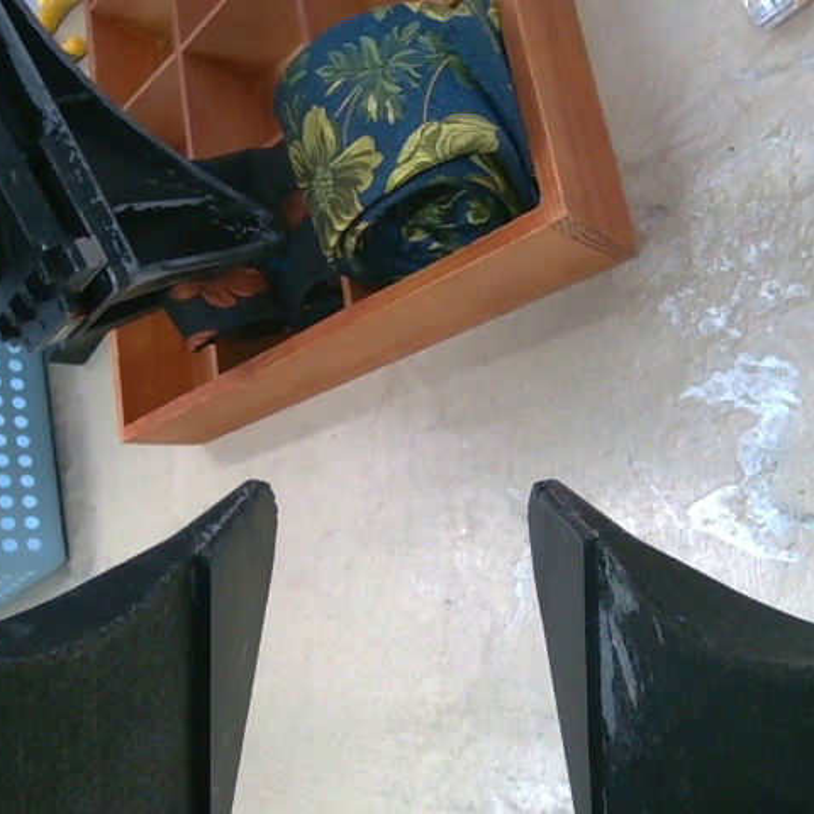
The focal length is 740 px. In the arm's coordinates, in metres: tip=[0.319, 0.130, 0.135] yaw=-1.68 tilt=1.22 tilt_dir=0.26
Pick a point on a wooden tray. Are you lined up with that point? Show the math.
Wooden tray: at (192, 58)
Going straight down, the gripper lands at: (655, 512)
Error right in the picture ≈ -0.188 m
Error up in the picture ≈ 0.219 m
Picture right, in the arm's axes = (cos(yaw), sin(yaw)) = (cos(-1.68), sin(-1.68)) = (-0.109, -0.994)
Picture up, in the arm's axes = (-sin(yaw), cos(yaw)) = (0.994, -0.109)
Move = error right × picture right + error up × picture up = -0.188 × (-0.109, -0.994) + 0.219 × (0.994, -0.109) = (0.238, 0.163) m
Target = tip + move = (0.319, 0.130) + (0.238, 0.163) = (0.557, 0.293) m
Length of the move = √(0.238² + 0.163²) = 0.288 m
Lined up (within 0.02 m)? 0.288 ≥ 0.02, so no
